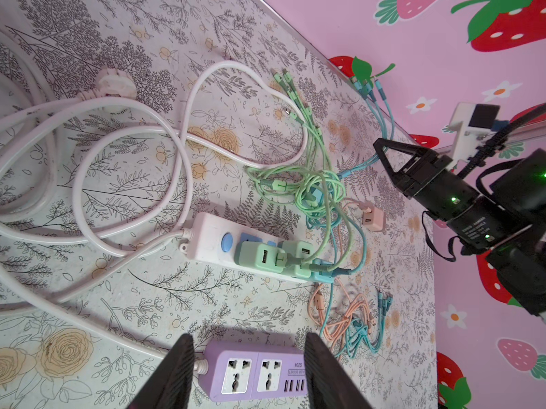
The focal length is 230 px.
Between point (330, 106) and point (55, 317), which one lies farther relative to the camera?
point (330, 106)

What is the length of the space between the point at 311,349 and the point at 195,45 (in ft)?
1.11

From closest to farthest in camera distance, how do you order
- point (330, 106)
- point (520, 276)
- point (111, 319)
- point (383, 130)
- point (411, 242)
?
1. point (111, 319)
2. point (520, 276)
3. point (330, 106)
4. point (383, 130)
5. point (411, 242)

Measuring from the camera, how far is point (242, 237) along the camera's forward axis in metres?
0.27

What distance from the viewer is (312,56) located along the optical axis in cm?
44.1

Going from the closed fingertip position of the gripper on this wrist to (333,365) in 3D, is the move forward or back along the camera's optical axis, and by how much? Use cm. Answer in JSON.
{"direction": "back", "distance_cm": 2.2}

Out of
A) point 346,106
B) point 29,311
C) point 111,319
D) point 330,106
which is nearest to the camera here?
point 29,311

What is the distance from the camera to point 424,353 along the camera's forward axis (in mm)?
611

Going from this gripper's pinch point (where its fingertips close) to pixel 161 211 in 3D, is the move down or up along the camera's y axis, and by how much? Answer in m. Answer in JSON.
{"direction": "up", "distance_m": 0.046}

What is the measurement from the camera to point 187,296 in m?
0.25

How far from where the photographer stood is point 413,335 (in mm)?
582

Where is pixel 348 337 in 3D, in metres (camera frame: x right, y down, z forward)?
(0.134, 0.227, 0.422)

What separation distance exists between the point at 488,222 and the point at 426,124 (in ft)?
1.51

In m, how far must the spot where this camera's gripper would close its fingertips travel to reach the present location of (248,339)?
0.23

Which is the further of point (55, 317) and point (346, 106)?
point (346, 106)

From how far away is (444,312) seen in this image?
0.71 meters

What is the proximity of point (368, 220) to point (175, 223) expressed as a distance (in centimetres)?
37.7

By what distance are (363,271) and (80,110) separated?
0.49 meters

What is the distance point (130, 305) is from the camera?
214 millimetres

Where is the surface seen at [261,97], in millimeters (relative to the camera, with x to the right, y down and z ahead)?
(-19, -152, 353)

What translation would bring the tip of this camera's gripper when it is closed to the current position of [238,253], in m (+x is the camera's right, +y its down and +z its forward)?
(-0.033, 0.000, 0.169)

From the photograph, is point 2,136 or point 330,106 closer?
point 2,136

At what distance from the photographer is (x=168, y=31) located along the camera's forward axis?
27.2cm

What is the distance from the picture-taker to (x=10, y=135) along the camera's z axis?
0.567 ft

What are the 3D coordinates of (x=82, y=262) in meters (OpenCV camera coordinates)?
(-0.176, 0.050, 0.194)

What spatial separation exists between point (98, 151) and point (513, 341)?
92.9cm

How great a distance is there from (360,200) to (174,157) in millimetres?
373
